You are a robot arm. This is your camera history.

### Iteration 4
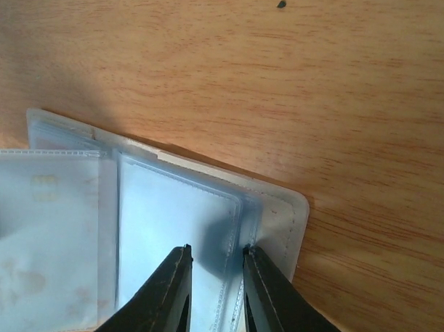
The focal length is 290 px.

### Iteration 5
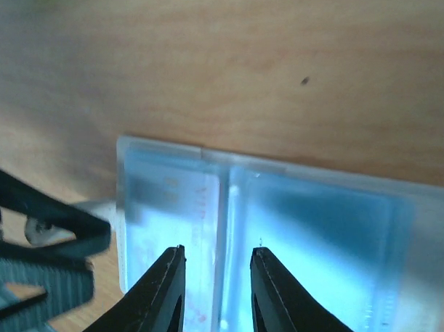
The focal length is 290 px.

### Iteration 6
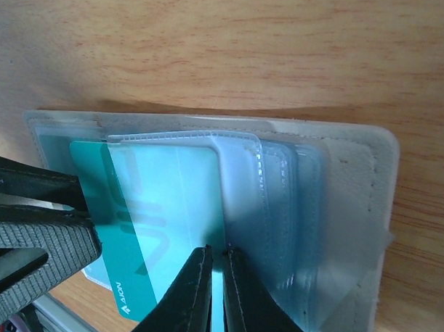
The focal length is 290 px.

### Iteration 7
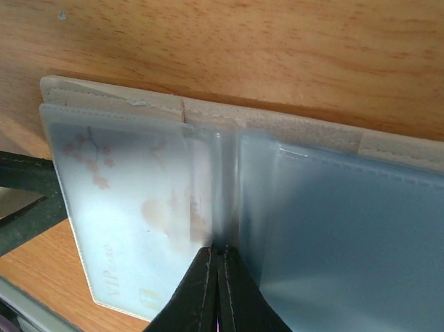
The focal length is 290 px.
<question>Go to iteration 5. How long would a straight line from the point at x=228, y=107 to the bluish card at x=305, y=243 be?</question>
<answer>They're about 68 mm apart.</answer>
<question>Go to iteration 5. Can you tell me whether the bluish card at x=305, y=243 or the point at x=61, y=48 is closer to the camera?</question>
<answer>That would be the bluish card at x=305, y=243.</answer>
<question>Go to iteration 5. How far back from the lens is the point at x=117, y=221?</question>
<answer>The depth is 181 mm.</answer>
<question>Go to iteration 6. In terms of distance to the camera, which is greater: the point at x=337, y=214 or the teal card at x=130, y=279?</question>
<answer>the teal card at x=130, y=279</answer>
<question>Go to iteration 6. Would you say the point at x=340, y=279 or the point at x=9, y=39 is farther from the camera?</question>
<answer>That would be the point at x=9, y=39.</answer>
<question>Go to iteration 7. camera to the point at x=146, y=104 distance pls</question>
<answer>80 mm or so.</answer>
